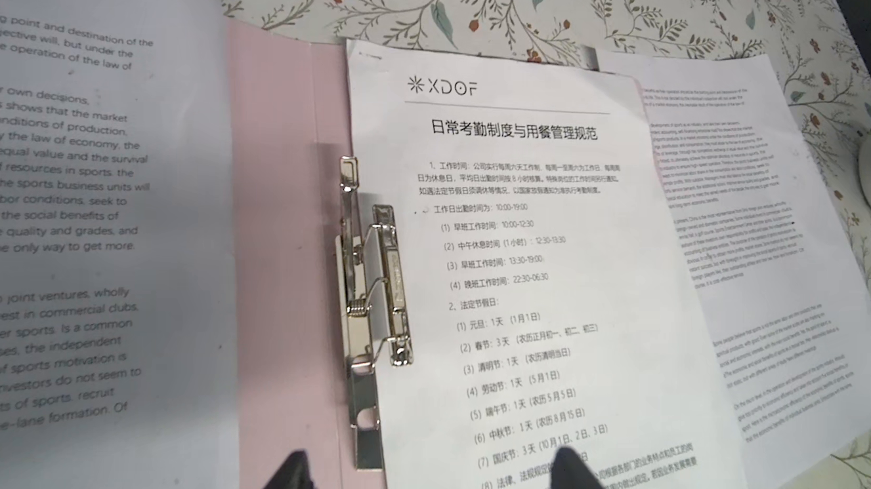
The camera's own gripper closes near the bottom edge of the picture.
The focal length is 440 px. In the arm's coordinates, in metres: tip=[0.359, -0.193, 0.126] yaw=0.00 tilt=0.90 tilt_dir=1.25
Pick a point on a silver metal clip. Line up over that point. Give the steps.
Silver metal clip: at (361, 354)
Spot straight below the gripper: (330, 444)
Gap right in the picture ≈ 0.011 m
Gap up in the picture ≈ 0.034 m
Picture right, in the arm's axes = (cos(yaw), sin(yaw)) = (cos(0.00), sin(0.00)) = (1.000, 0.000)
Picture up, in the arm's axes = (-sin(yaw), cos(yaw)) = (0.000, 1.000)
Move = gap right * picture right + gap up * picture up = 0.011 * (1.000, 0.000) + 0.034 * (0.000, 1.000) = (0.011, 0.034) m
Target = tip + move = (0.359, -0.193) + (0.011, 0.034) = (0.370, -0.159) m
Length of the move = sqrt(0.011^2 + 0.034^2) = 0.036 m
Already lined up (within 0.02 m)? 0.036 >= 0.02, so no
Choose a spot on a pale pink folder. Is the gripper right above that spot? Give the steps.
Pale pink folder: at (291, 103)
Spot straight below the gripper: (330, 444)
Gap right in the picture ≈ -0.032 m
Gap up in the picture ≈ 0.147 m
Picture right, in the arm's axes = (cos(yaw), sin(yaw)) = (cos(0.00), sin(0.00)) = (1.000, 0.000)
Picture up, in the arm's axes = (-sin(yaw), cos(yaw)) = (0.000, 1.000)
Move = gap right * picture right + gap up * picture up = -0.032 * (1.000, 0.000) + 0.147 * (0.000, 1.000) = (-0.032, 0.147) m
Target = tip + move = (0.359, -0.193) + (-0.032, 0.147) = (0.327, -0.046) m
Length of the move = sqrt((-0.032)^2 + 0.147^2) = 0.150 m
Lined up (within 0.02 m)? 0.150 >= 0.02, so no
